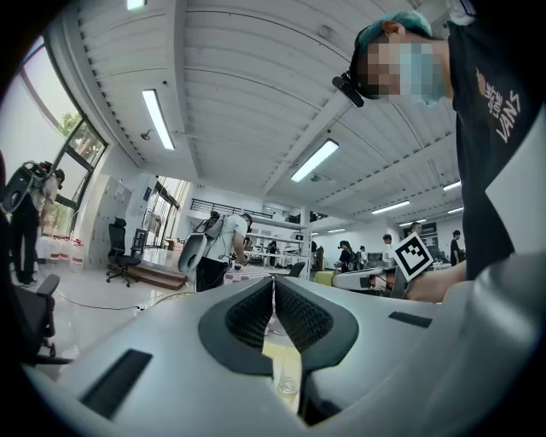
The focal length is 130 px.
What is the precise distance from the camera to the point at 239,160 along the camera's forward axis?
2815mm

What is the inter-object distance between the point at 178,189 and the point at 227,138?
6.06 m

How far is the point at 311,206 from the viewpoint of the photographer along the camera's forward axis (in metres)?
4.64

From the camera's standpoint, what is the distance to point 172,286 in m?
2.04

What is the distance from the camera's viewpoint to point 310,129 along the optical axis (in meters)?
1.77

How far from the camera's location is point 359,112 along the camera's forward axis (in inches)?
52.43

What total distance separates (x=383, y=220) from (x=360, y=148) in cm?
420.2

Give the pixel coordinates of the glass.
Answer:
(288, 375)

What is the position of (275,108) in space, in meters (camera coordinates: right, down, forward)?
(0.012, -1.578, 1.559)

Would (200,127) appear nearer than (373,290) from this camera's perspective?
No

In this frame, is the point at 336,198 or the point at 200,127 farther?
the point at 336,198

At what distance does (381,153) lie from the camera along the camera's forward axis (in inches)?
75.72

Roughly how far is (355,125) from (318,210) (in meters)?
3.39

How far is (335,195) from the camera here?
3849 mm

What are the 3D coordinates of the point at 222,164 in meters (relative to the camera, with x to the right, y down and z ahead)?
(-1.325, -1.334, 3.015)

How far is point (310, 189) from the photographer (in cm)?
385.5

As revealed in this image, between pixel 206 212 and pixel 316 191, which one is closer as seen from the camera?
pixel 316 191

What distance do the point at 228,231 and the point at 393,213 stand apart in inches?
240.96
